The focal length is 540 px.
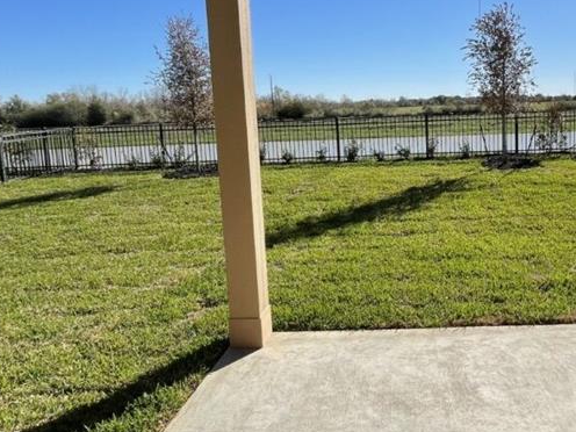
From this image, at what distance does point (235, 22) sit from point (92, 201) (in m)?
6.75

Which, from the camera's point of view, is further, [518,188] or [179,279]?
[518,188]

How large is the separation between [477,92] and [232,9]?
30.5 ft

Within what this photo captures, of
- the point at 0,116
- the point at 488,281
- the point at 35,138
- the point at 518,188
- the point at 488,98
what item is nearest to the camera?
the point at 488,281

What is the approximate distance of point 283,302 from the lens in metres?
4.38

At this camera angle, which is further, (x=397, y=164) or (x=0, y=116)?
(x=0, y=116)

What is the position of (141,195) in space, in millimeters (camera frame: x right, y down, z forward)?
(-2262, -395, 9593)

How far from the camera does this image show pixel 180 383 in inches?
134

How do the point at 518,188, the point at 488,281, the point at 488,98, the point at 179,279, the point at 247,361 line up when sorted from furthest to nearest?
1. the point at 488,98
2. the point at 518,188
3. the point at 179,279
4. the point at 488,281
5. the point at 247,361

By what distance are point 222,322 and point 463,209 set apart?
13.0 ft

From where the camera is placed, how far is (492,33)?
10.7m

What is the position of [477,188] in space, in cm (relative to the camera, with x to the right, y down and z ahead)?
(303, -43, 807)

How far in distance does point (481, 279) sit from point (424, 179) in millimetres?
5004

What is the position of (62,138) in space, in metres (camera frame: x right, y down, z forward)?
(-4.96, -1.88, 13.72)

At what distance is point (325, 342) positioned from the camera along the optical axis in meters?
3.67

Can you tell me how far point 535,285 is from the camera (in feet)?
13.5

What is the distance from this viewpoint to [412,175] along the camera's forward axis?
959 centimetres

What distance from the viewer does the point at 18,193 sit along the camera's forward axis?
34.8 ft

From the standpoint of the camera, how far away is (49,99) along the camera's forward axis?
27228mm

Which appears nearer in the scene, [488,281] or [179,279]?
[488,281]

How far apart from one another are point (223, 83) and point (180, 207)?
5.22 m

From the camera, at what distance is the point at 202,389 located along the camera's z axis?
3.29 m

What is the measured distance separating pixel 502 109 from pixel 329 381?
9540 millimetres
